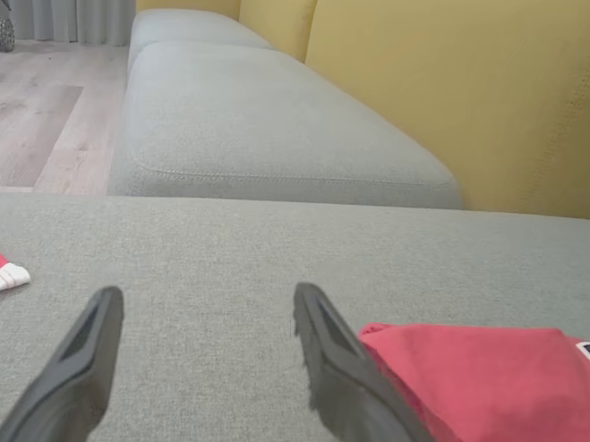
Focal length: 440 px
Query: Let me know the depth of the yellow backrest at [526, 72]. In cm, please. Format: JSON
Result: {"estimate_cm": 74.0}
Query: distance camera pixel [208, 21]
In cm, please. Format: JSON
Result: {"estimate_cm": 214.9}
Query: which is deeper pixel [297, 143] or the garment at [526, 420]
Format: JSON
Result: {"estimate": "pixel [297, 143]"}
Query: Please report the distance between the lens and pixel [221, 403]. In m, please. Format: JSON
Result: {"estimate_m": 0.231}
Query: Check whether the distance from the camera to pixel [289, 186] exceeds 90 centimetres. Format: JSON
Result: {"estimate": false}
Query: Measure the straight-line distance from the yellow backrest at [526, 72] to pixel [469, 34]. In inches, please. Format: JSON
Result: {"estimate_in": 6.7}
